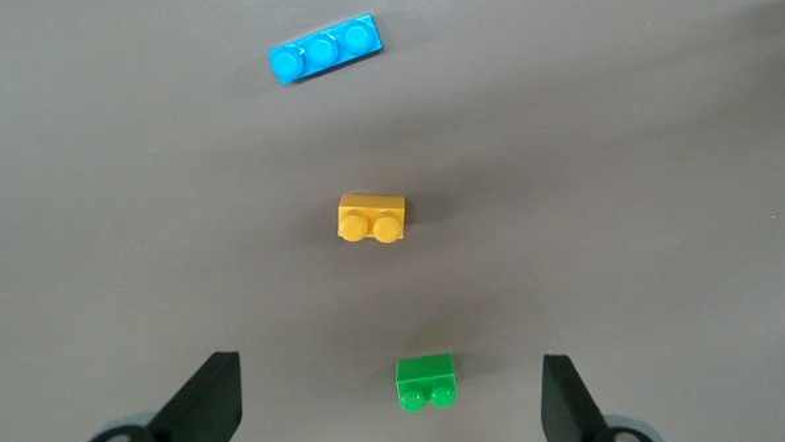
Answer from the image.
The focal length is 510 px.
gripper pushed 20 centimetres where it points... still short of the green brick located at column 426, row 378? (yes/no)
yes

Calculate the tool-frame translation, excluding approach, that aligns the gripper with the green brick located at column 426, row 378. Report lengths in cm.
1.0 to the right / 18.8 down

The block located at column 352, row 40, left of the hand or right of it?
left

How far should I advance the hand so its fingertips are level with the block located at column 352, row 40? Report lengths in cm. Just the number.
27.5

